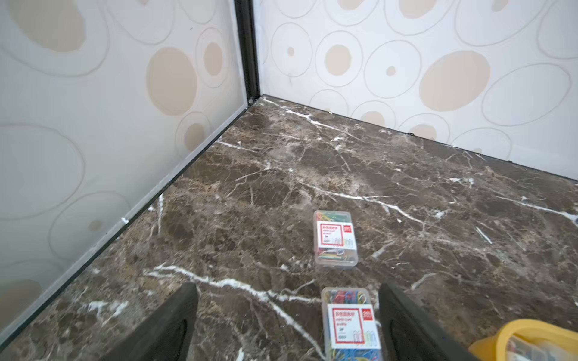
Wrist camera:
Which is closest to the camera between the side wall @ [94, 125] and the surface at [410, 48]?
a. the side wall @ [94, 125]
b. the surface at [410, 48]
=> a
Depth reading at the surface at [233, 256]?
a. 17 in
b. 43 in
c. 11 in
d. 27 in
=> c
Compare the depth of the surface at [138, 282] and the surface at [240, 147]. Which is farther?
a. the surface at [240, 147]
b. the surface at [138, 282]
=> a
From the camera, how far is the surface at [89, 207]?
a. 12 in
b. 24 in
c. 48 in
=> a
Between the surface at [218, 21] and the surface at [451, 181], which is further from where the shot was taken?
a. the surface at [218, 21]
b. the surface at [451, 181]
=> a
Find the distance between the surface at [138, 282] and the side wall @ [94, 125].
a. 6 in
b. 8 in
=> b
